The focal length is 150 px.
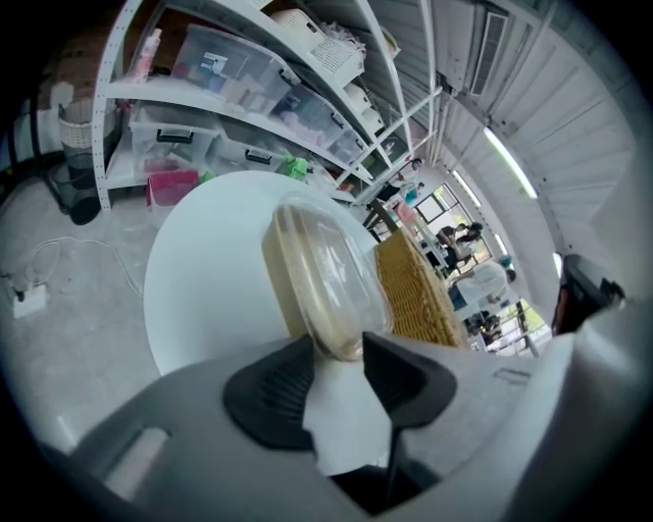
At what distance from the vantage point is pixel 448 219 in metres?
4.348

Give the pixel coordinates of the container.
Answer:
[320,277]

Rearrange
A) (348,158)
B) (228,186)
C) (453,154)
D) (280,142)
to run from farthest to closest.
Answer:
(453,154)
(348,158)
(280,142)
(228,186)

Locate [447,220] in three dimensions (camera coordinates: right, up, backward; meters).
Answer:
(3.811, 1.329, -4.376)

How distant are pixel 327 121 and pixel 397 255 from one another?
42.64 inches

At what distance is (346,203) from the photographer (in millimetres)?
2661

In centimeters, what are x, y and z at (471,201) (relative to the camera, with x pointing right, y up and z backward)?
(449.3, 192.0, -380.5)

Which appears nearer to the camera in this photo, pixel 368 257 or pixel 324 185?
pixel 368 257

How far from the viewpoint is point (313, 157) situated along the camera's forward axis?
1.365 meters

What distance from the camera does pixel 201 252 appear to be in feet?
0.369

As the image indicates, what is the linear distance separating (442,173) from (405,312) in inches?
225.43

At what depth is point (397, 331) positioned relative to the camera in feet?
0.688

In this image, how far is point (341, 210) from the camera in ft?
1.344

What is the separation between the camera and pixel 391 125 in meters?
1.230

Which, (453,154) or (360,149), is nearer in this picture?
(360,149)

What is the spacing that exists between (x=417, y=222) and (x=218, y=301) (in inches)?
95.69

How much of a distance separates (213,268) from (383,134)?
6.176 feet

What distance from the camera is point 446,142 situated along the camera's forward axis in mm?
2838
